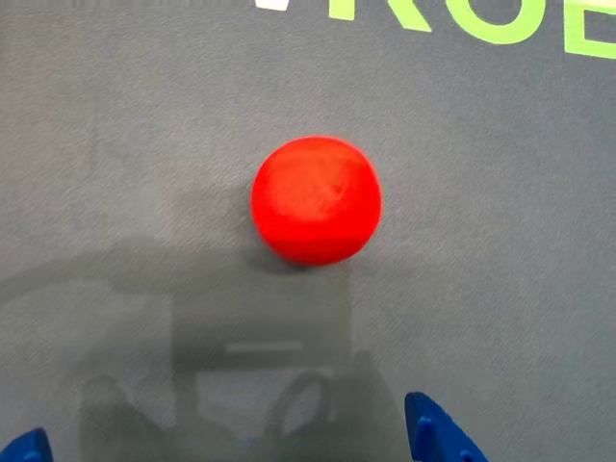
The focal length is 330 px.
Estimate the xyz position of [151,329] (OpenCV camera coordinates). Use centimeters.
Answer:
(-4.6, 2.8, 9.9)

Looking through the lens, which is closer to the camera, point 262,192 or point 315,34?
point 262,192

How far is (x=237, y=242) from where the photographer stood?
0.104 meters

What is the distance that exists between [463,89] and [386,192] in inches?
1.86

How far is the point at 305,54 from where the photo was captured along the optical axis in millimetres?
112

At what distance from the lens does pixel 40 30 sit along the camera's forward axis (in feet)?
0.335

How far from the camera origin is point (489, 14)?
12.3 cm

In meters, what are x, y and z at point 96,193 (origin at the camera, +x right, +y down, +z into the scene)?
(-0.062, -0.012, 0.100)

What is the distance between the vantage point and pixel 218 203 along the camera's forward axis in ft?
0.340

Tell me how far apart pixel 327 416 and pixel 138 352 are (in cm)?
6.0

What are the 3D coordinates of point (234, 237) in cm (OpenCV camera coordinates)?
(-2.2, 0.1, 10.4)

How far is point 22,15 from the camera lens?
10.2 cm

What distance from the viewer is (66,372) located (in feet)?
0.313

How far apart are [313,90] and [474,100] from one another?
0.188ft

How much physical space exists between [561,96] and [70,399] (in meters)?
0.192

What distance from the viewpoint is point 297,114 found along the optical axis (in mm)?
110

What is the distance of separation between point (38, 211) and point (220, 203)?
2.06 inches

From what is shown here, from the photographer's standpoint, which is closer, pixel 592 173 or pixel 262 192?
pixel 262 192

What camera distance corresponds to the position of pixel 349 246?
0.282ft

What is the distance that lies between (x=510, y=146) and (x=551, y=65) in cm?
3.8
